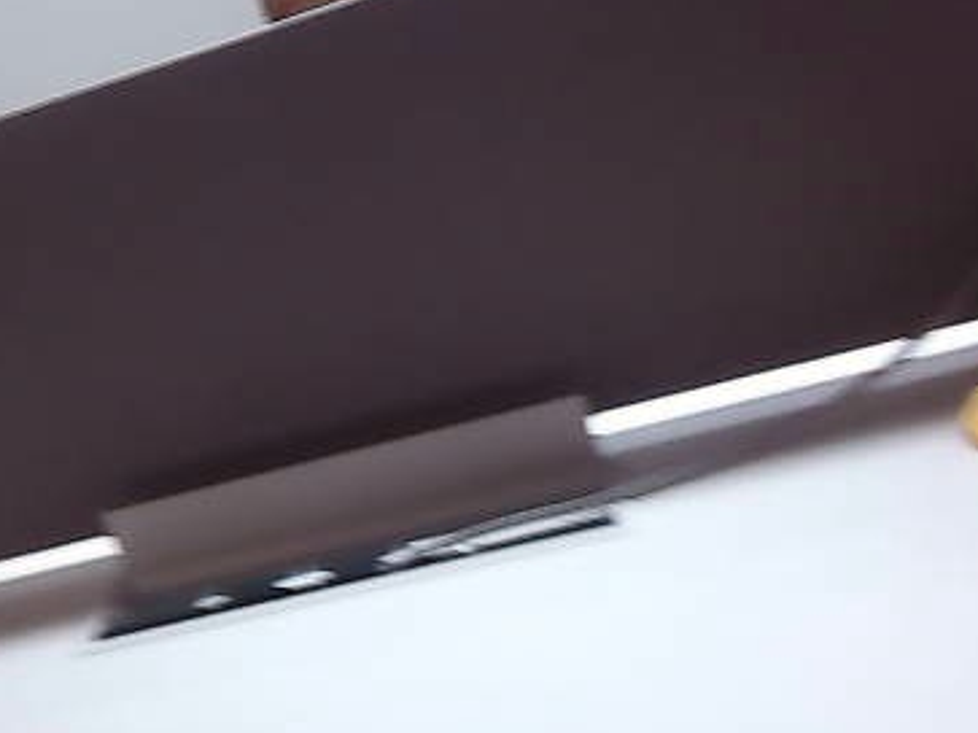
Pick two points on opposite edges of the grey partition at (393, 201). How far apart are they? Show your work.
Real size ≈ 29.3 cm
Edge pixels: (331, 9), (465, 419)
Size in the image = sqrt((465 - 331)^2 + (419 - 9)^2) = 431 px
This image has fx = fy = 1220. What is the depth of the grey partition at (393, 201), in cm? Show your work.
Depth = focal length * real size / size in the image = 1220 * 29.3 / 431 = 82.9 cm
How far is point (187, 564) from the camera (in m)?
0.920
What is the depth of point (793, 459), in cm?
78.7
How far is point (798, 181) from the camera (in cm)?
78.7
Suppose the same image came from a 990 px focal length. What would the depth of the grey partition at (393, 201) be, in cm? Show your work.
Depth = focal length * real size / size in the image = 990 * 29.3 / 431 = 67.3 cm
